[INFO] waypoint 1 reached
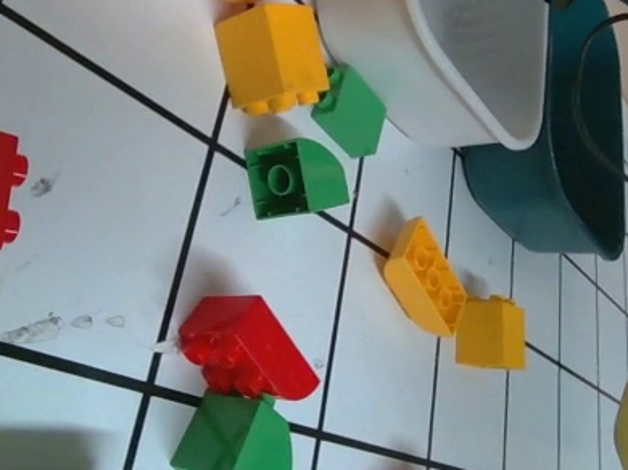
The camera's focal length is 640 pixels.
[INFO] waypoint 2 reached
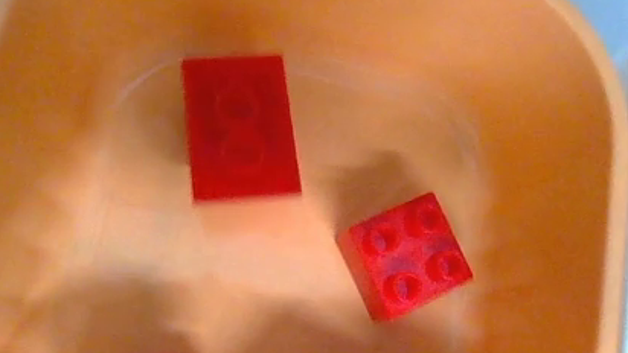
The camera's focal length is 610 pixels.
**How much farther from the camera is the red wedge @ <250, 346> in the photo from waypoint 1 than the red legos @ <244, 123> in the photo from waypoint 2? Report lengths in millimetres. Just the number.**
41

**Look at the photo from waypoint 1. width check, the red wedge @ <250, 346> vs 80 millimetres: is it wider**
No.

